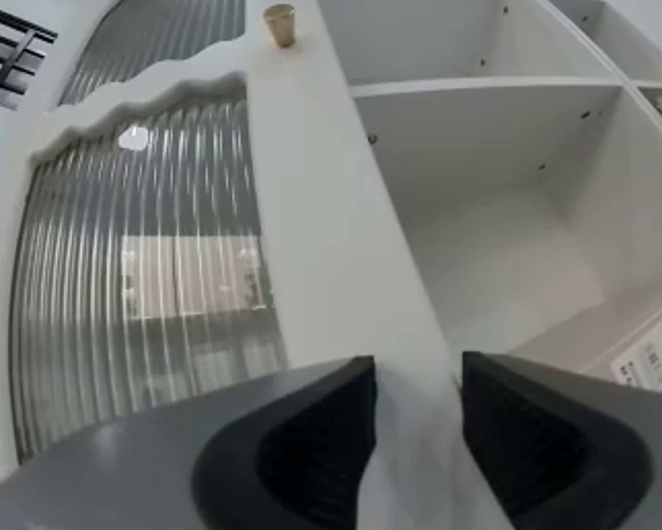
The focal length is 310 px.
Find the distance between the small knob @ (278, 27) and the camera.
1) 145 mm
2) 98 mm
1)
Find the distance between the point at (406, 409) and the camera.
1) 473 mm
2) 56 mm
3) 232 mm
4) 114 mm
4)
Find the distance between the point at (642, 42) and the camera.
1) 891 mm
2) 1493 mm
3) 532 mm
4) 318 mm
4)
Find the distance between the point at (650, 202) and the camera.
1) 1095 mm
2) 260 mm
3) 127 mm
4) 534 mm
2)
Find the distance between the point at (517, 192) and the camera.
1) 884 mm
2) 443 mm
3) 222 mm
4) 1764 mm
2)
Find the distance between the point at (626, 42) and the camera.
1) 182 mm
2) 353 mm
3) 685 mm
2)
